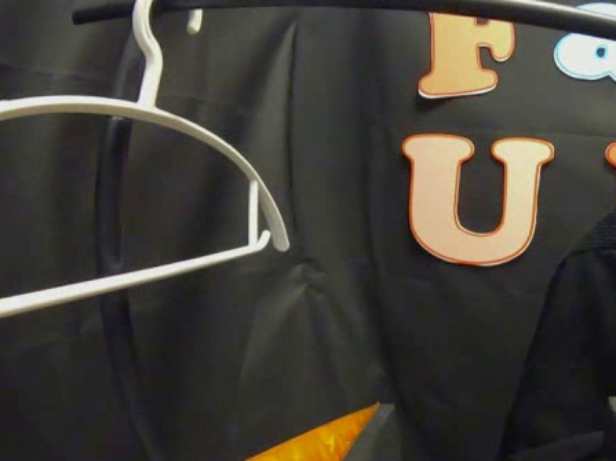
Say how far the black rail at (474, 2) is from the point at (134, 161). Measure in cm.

71.6 cm.

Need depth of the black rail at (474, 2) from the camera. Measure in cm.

21.6 cm.

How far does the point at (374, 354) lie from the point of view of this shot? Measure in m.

1.140 m.

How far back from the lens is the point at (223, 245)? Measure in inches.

39.9 in.

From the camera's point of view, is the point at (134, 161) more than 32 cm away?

Yes.

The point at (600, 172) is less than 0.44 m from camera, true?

No.

